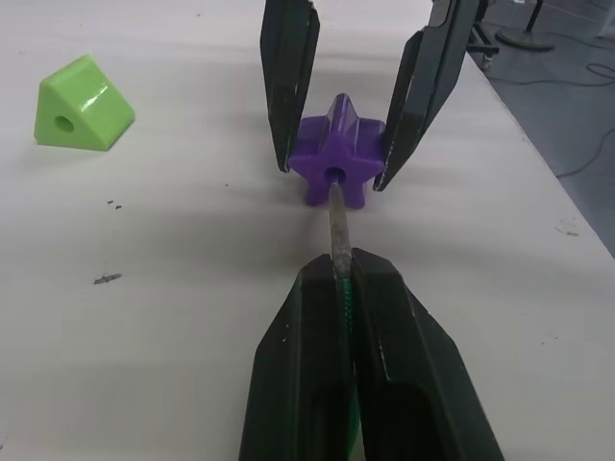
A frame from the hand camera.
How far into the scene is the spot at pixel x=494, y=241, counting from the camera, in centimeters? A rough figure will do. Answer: 13 centimeters
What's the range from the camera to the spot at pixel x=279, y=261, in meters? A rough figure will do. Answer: 0.12 meters
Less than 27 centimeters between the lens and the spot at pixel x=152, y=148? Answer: yes
